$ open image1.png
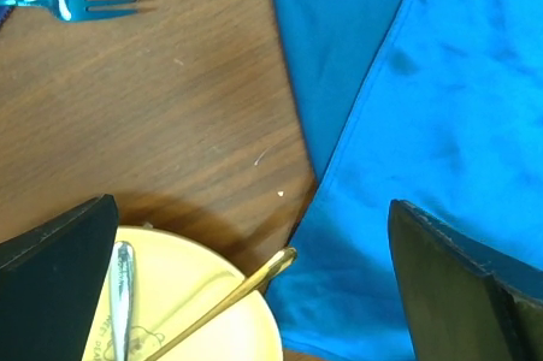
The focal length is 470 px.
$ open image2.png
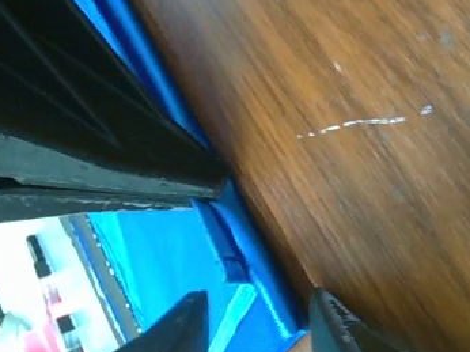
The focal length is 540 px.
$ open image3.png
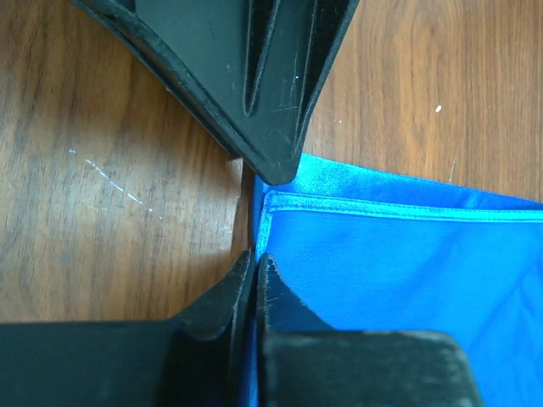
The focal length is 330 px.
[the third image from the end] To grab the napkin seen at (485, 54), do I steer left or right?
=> right
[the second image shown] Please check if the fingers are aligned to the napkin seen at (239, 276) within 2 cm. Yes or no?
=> Yes.
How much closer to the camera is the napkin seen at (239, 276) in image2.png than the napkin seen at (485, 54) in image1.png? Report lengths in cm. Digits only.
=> 12.2
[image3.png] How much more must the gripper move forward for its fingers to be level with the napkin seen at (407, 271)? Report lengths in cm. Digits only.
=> 1.5
